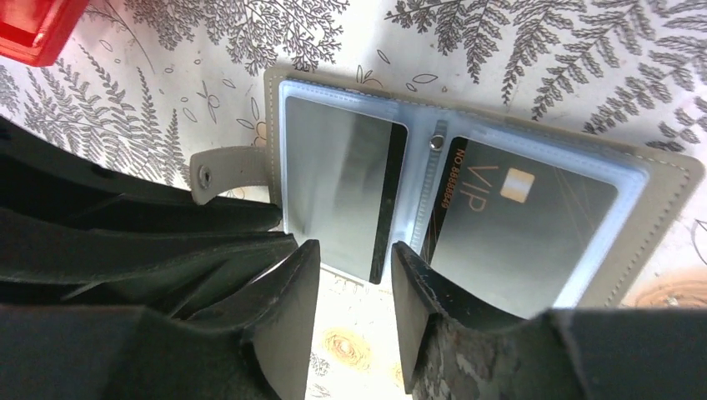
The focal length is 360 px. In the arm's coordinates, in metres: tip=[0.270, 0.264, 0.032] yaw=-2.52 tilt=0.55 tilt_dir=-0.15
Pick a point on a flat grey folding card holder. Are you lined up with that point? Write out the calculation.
Flat grey folding card holder: pixel (663, 221)
Spot straight below the gripper: (372, 225)
Error right in the image ≈ 0.103 m
Error up in the image ≈ 0.023 m
Image right, in the arm's axes = (cos(yaw), sin(yaw)) = (cos(-2.52), sin(-2.52)) = (-0.813, -0.582)
Image up, in the arm's axes = (-sin(yaw), cos(yaw)) = (0.582, -0.813)
Move = error right * image right + error up * image up = 0.103 * (-0.813, -0.582) + 0.023 * (0.582, -0.813) = (-0.070, -0.079) m
New position = tip + move = (0.270, 0.264) + (-0.070, -0.079) = (0.200, 0.185) m
Length of the move = sqrt((-0.070)^2 + (-0.079)^2) = 0.106 m
Lined up (within 0.02 m)? 0.106 >= 0.02, so no
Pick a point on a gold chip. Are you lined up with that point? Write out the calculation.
Gold chip: pixel (517, 185)
Spot straight below the gripper: (372, 225)
Error right in the image ≈ 0.055 m
Error up in the image ≈ 0.033 m
Image right, in the arm's axes = (cos(yaw), sin(yaw)) = (cos(-2.52), sin(-2.52)) = (-0.813, -0.582)
Image up, in the arm's axes = (-sin(yaw), cos(yaw)) = (0.582, -0.813)
Move = error right * image right + error up * image up = 0.055 * (-0.813, -0.582) + 0.033 * (0.582, -0.813) = (-0.026, -0.059) m
New position = tip + move = (0.270, 0.264) + (-0.026, -0.059) = (0.244, 0.205) m
Length of the move = sqrt((-0.026)^2 + (-0.059)^2) = 0.064 m
Lined up (within 0.02 m)? 0.064 >= 0.02, so no
